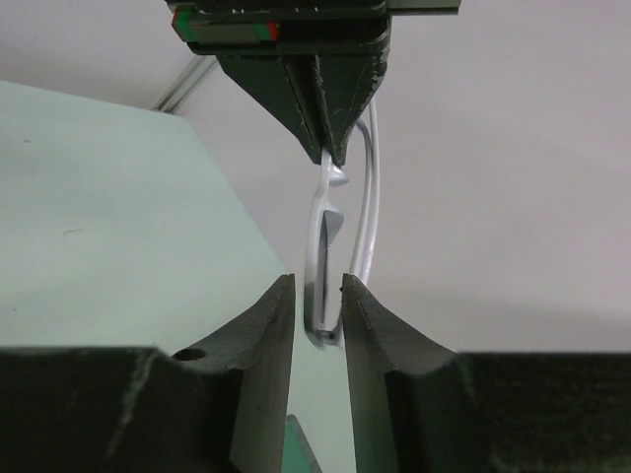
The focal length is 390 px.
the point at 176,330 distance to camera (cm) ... 50
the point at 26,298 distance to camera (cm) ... 38
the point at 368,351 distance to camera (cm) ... 8
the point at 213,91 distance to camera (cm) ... 81
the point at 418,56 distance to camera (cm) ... 66
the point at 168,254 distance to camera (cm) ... 56
